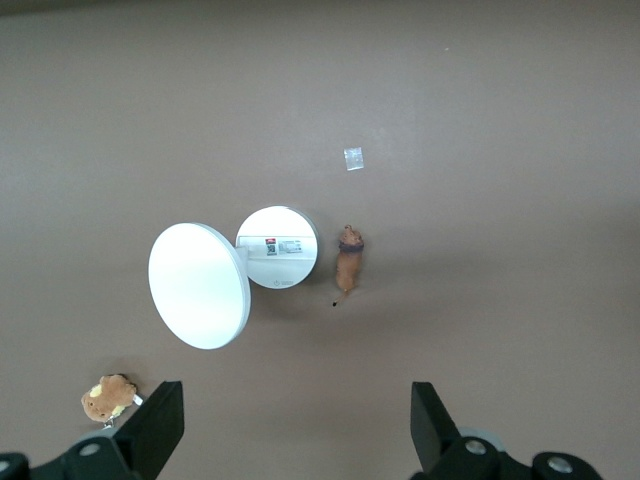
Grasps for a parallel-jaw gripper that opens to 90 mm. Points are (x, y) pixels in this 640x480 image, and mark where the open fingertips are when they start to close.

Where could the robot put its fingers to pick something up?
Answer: [[331, 256], [367, 261]]

